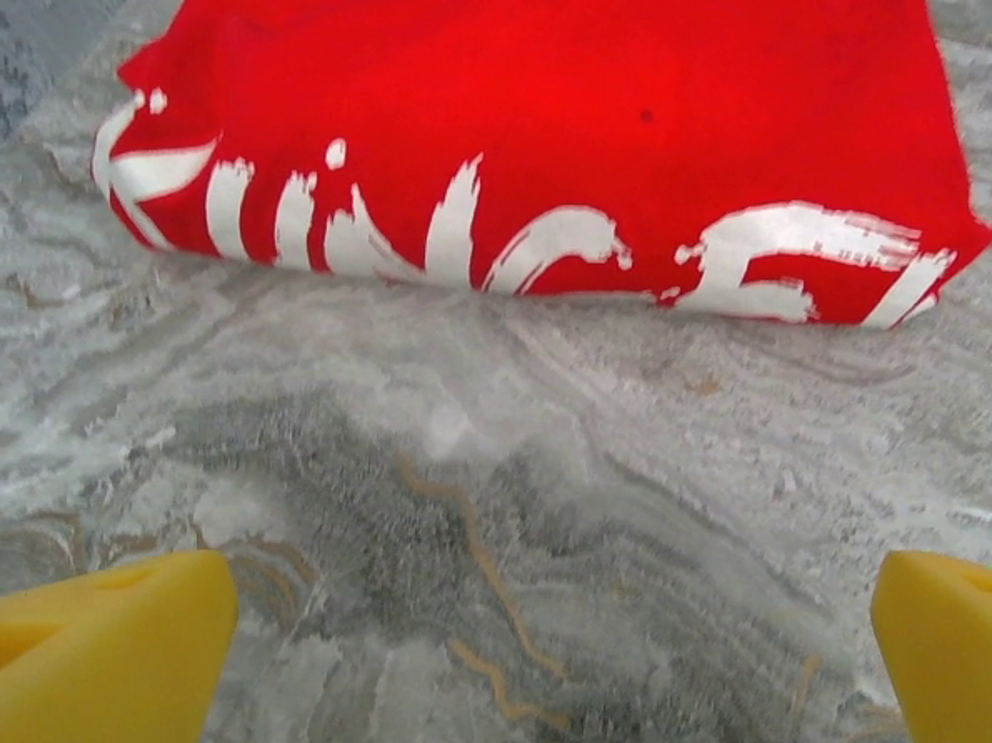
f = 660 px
Along its own axes, the gripper should go toward the red cloth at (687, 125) by 3.2 centimetres to the right and 5.2 centimetres up.
The fingertips would draw even with the red cloth after a forward move of 9.2 centimetres.
